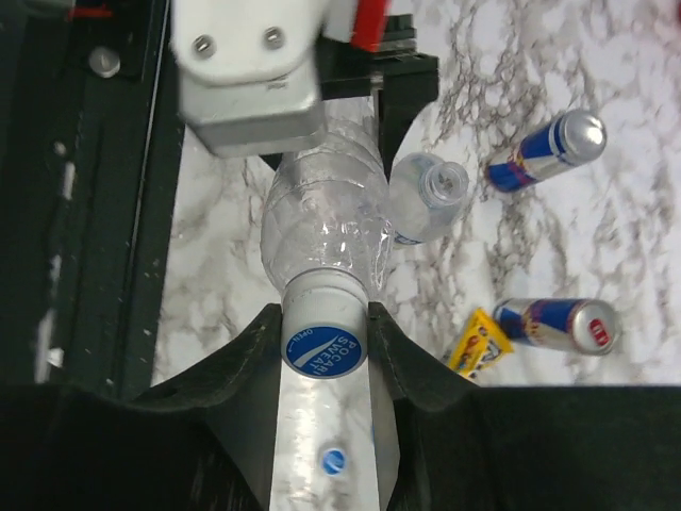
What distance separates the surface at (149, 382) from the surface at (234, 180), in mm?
227 mm.
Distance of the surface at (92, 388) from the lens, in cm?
40.6 cm.
